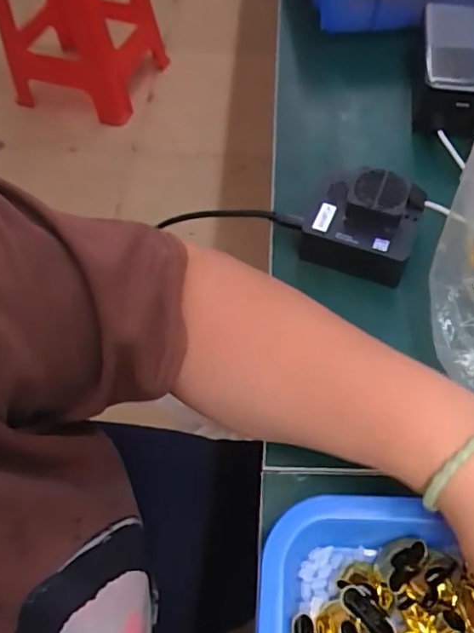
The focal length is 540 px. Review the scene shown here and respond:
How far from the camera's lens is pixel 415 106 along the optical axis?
0.45 m

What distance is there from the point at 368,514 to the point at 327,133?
35.2 centimetres

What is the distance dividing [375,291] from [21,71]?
5.047ft

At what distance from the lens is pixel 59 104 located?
63.08 inches

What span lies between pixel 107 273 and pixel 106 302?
1.5cm

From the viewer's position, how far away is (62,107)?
1.60 metres

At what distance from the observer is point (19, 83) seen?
1600 mm

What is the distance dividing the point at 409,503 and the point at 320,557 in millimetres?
56

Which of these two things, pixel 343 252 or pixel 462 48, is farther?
pixel 462 48

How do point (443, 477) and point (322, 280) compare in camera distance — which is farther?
point (322, 280)

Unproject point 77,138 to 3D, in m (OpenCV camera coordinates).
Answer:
(-0.474, -0.535, 1.636)

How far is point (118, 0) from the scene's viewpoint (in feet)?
5.30

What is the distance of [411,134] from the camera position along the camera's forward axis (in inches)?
18.35

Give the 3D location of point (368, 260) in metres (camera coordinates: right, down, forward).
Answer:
(0.093, -0.040, 0.373)

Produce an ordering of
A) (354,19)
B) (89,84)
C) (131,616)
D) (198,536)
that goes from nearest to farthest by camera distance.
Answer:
(131,616) < (354,19) < (198,536) < (89,84)

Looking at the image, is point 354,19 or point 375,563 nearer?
point 375,563

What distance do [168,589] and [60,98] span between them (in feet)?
4.68

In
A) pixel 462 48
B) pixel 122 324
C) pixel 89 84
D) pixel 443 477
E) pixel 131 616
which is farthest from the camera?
pixel 89 84

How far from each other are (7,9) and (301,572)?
165.1 cm

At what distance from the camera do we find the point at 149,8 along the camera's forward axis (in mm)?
1598

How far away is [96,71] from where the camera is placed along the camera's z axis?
1.52 m

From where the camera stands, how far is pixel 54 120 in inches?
64.50

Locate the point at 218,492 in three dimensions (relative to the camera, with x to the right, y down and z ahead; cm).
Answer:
(-1.9, 18.9, 59.8)
